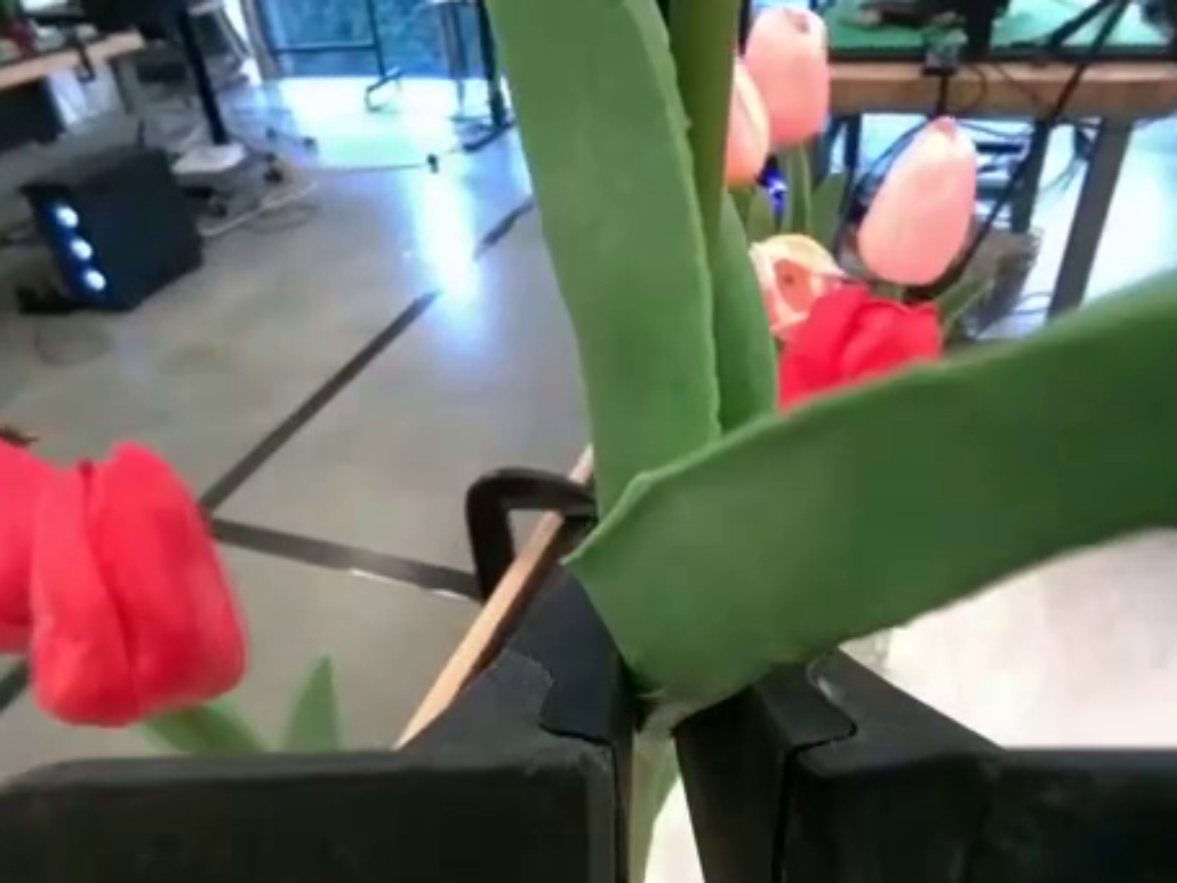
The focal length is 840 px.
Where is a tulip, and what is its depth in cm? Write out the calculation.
Pixel: (915, 228)
Opposite edges: (882, 182), (970, 225)
Span in the image = √((970 − 882)² + (225 − 182)²) = 98 px
Physical span ≈ 3.0 cm
Distance = focal length × physical span / span in the image = 840 × 3.0 / 98 = 25.7 cm
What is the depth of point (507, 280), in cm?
300.2
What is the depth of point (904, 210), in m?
0.244
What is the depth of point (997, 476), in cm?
6.1
